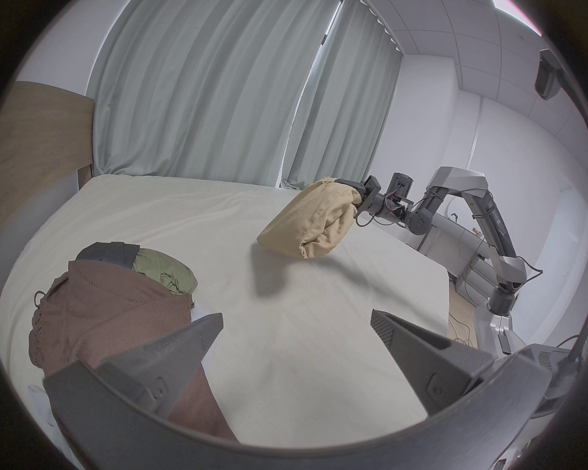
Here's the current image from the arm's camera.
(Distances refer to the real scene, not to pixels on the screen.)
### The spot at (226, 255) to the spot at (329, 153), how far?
around 162.3 centimetres

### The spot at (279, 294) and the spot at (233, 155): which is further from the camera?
the spot at (233, 155)

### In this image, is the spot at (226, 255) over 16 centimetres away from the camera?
yep

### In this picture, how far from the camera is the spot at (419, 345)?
around 4.9 centimetres

